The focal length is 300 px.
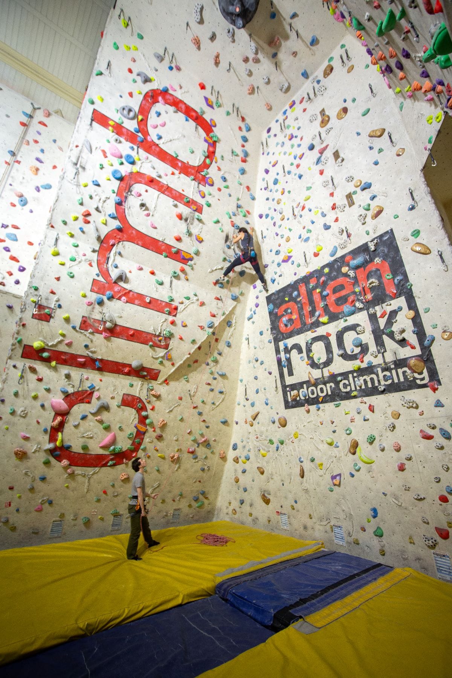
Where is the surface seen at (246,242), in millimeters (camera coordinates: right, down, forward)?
(274, -1262, 3998)

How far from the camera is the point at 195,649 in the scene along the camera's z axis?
1448mm

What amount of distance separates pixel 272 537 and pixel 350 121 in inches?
179

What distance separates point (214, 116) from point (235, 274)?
7.30ft

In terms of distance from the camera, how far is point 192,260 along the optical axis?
386 cm

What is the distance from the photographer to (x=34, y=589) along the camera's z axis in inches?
73.5

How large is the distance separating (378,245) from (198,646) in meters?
3.13

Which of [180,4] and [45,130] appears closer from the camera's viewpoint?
[180,4]

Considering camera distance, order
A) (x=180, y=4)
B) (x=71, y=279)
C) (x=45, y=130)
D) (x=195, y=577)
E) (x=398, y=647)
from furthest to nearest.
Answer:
(x=45, y=130) > (x=180, y=4) > (x=71, y=279) > (x=195, y=577) > (x=398, y=647)

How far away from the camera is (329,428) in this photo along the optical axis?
2988 millimetres

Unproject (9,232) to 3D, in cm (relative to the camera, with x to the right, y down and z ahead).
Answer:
(-289, -142, 407)

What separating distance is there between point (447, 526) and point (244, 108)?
17.8ft

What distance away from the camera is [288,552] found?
265 centimetres

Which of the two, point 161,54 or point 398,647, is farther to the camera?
point 161,54

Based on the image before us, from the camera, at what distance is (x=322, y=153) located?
12.0ft

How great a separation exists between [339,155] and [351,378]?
8.19 ft

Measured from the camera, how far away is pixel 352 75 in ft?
11.5

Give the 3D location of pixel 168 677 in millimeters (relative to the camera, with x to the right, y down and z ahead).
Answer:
(-239, 1408, 1270)

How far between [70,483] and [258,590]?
1.95 m

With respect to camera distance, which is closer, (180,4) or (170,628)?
(170,628)

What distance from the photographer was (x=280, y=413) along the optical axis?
3527mm

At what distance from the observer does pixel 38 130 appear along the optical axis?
14.8 ft

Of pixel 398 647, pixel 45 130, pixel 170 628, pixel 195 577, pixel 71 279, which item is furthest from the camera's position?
pixel 45 130
